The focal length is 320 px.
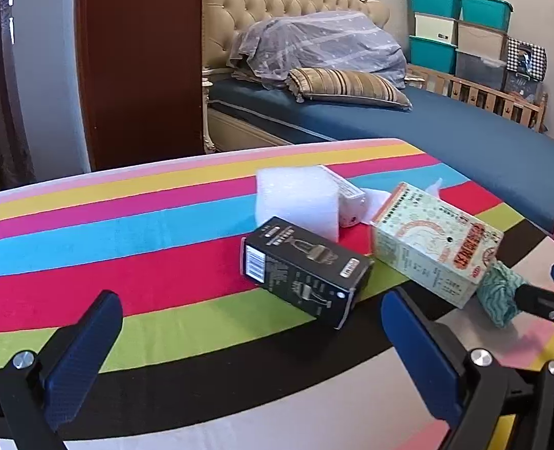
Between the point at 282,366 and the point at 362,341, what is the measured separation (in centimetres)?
5.8

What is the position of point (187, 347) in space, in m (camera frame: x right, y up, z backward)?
(-0.056, -0.079, -0.185)

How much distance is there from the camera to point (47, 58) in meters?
0.904

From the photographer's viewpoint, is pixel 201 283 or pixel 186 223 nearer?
pixel 201 283

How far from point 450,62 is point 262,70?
2.426 meters

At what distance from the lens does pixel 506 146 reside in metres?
1.091

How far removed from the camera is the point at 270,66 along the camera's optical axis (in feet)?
4.886

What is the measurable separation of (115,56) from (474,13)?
11.089 ft

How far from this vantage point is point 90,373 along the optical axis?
0.077 meters

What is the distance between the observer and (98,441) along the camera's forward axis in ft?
0.396

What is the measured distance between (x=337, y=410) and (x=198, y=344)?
95 millimetres

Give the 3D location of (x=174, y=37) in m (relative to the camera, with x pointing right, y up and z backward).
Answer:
(-0.211, 0.393, -0.552)

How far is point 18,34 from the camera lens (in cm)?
77.3

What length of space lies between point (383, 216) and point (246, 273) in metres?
0.114

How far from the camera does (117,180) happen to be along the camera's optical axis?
358 millimetres

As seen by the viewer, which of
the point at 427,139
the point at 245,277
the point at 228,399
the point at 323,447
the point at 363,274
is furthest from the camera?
the point at 427,139

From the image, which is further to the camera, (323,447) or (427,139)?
(427,139)

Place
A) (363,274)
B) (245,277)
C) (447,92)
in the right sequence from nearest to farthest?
(363,274) < (245,277) < (447,92)

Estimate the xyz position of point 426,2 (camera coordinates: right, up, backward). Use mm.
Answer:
(1691, 2357, -2515)

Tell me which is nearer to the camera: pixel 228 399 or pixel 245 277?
pixel 228 399

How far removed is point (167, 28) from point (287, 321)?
617 mm

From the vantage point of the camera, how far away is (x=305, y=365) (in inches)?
7.18

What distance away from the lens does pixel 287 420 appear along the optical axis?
5.92 inches
